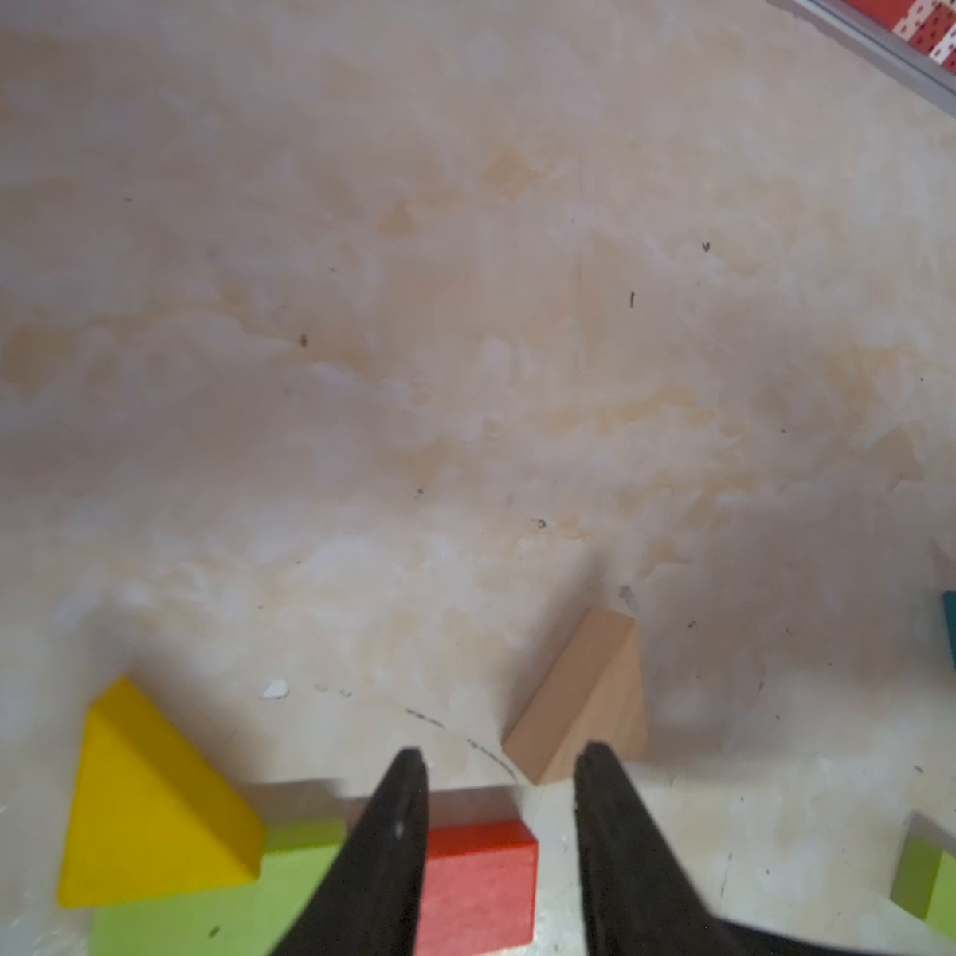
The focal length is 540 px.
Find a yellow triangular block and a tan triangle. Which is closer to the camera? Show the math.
Yellow triangular block: at (165, 834), depth: about 12.5 cm
Tan triangle: at (589, 699), depth: about 17.6 cm
Depths: 12.5 < 17.6
Closer: yellow triangular block
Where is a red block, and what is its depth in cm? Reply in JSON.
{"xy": [483, 861], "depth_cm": 16.5}
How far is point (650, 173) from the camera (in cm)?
22.9
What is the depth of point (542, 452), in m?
0.20
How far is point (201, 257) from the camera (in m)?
0.17
